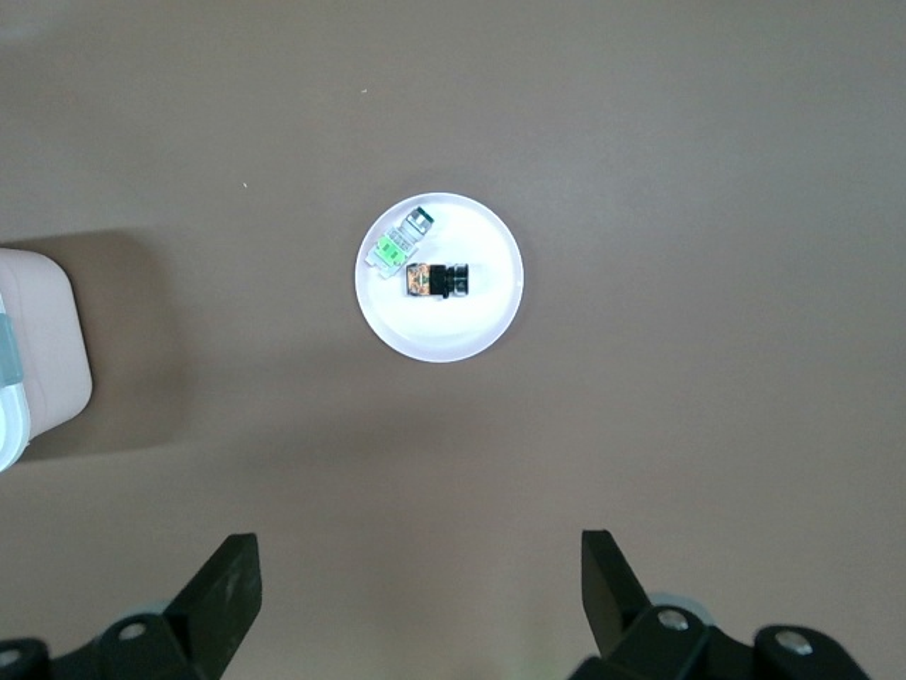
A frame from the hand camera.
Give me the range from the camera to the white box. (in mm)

541 millimeters

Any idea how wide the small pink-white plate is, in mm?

185 millimeters

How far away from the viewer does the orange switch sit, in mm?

591 millimeters

